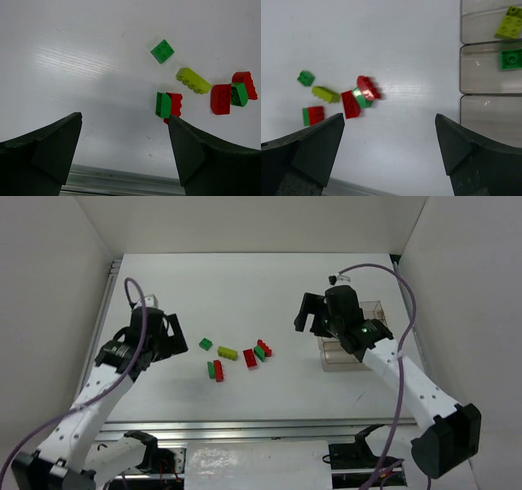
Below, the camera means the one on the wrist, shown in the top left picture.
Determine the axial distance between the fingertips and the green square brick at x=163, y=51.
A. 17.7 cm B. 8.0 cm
A
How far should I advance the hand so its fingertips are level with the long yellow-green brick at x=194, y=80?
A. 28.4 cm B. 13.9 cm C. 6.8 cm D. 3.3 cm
B
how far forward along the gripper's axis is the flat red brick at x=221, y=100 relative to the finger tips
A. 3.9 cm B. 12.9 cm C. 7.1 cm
B
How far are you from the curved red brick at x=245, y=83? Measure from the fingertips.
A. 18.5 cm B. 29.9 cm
B
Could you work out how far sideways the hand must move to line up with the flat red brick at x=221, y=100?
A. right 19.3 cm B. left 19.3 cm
A
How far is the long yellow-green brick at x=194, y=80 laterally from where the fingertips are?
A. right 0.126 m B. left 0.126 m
A
